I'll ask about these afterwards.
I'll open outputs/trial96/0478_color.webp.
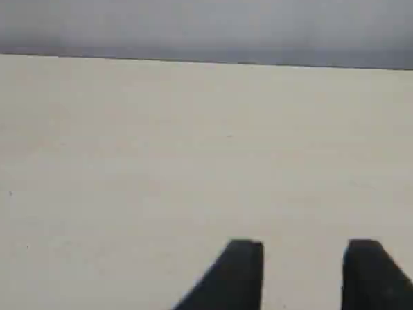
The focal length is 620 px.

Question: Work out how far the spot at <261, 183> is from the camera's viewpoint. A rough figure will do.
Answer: 19 inches.

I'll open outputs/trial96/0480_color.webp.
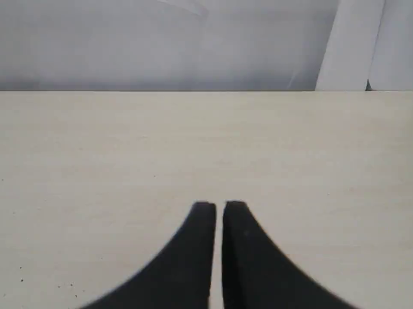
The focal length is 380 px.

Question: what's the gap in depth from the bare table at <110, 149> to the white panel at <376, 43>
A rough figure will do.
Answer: 6 inches.

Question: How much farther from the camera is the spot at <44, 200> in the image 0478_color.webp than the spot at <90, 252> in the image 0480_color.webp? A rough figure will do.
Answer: 4 inches.

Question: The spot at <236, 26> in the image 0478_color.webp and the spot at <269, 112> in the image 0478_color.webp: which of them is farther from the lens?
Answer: The spot at <236, 26> in the image 0478_color.webp.

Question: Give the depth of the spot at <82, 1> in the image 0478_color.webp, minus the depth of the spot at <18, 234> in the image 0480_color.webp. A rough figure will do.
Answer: 13 inches.

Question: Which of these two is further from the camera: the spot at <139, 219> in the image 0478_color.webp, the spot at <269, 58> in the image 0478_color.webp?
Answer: The spot at <269, 58> in the image 0478_color.webp.

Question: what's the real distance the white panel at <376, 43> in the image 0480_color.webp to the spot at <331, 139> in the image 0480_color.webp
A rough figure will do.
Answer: 9 inches.

